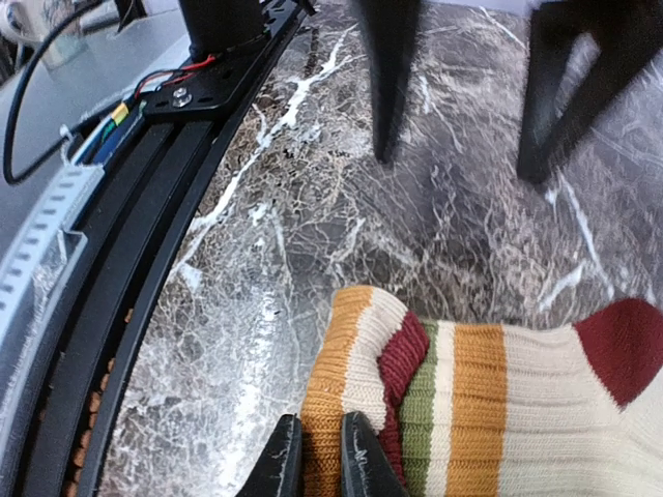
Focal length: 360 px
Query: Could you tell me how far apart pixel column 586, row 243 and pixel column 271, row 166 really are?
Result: 15.9 cm
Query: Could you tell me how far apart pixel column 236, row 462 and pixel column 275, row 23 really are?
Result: 32.8 cm
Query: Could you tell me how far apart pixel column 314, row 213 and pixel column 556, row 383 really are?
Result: 11.9 cm
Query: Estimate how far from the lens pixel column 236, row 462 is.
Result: 9.9 cm
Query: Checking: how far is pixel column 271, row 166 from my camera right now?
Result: 17.6 cm
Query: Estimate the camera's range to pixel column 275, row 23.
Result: 27.7 cm
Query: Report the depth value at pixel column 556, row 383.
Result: 9.8 cm
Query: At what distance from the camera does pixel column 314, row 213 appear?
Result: 15.5 cm
